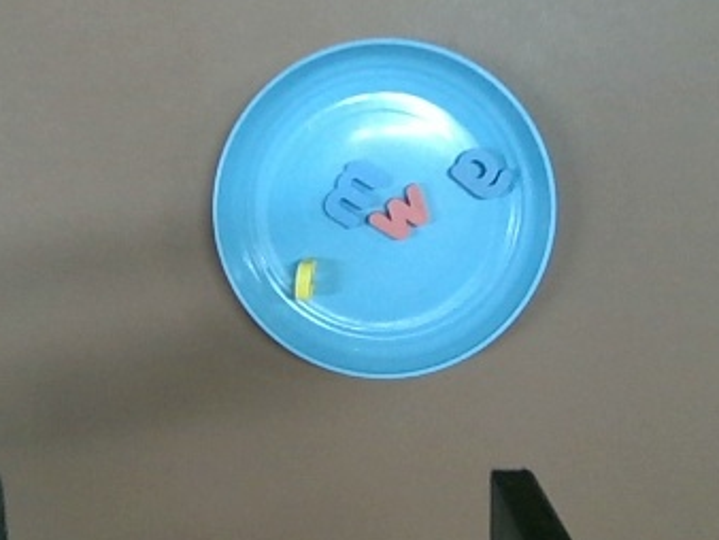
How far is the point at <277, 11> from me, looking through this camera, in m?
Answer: 0.480
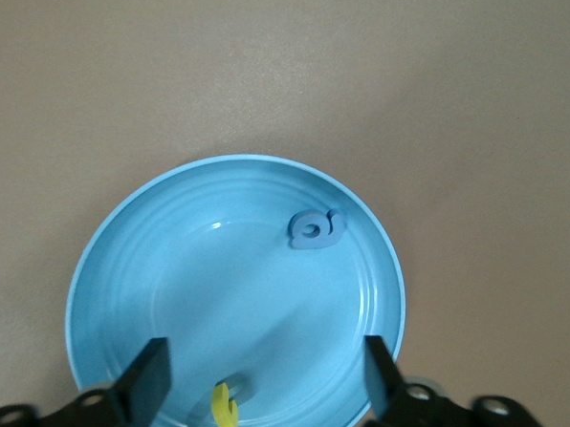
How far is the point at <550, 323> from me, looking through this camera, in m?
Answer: 0.284
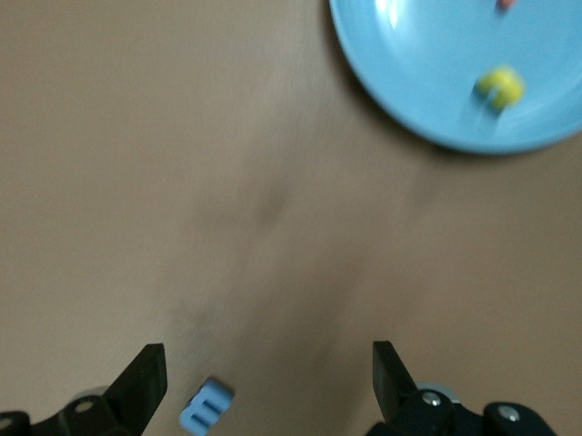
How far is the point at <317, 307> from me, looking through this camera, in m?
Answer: 0.245
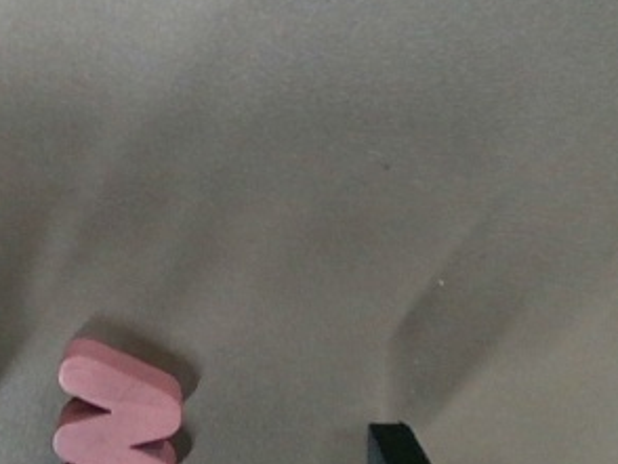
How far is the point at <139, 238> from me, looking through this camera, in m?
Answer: 0.153
